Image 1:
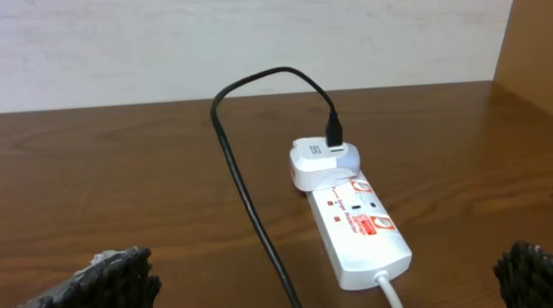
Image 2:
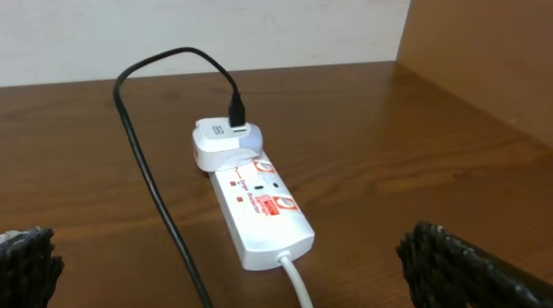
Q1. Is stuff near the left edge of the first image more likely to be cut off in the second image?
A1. yes

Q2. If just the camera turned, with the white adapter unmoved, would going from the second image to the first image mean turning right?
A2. no

